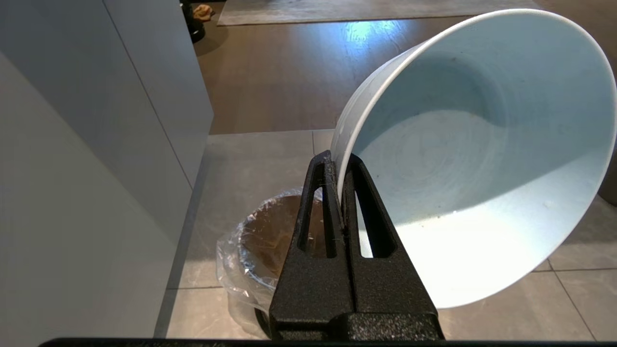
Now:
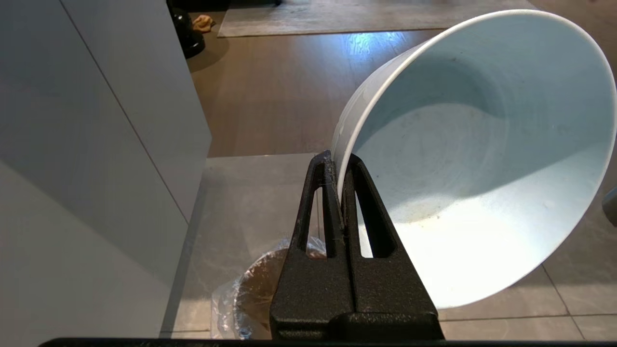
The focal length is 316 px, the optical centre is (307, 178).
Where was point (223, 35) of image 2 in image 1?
[223, 24]
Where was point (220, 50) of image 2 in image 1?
[219, 38]
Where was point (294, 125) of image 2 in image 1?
[292, 105]
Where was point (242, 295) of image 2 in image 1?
[246, 235]
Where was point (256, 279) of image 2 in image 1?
[259, 222]
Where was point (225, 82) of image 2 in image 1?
[225, 66]
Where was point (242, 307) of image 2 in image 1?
[246, 246]
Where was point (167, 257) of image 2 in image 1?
[174, 214]
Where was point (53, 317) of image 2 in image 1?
[76, 238]
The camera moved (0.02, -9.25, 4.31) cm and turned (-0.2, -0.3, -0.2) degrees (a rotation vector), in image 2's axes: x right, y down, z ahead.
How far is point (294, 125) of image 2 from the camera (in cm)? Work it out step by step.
In image 1: (292, 105)
Lens distortion: small
Without the rotation = (292, 105) rotated by (0.2, 0.3, 0.2) degrees = (294, 104)
Disparity in y = 104 − 125 = -21 px
Pixels from centre = 104 − 178 = -74 px
Depth = (focal length × move down − pixels from centre × move ahead) / disparity = (316 × (-9.25) − (-74) × 4.31) / (-21) = (-2923 − (-318.94)) / (-21) = -2604.06 / (-21) = 124.0 cm
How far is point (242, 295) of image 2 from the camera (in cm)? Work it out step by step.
In image 1: (246, 235)
Lens distortion: small
Without the rotation = (246, 235) rotated by (0.2, 0.3, 0.2) degrees = (248, 234)
Disparity in y = 234 − 295 = -61 px
Pixels from centre = 234 − 178 = 56 px
Depth = (focal length × move down − pixels from centre × move ahead) / disparity = (316 × (-9.25) − 56 × 4.31) / (-61) = (-2923 − 241.36) / (-61) = -3164.36 / (-61) = 51.9 cm
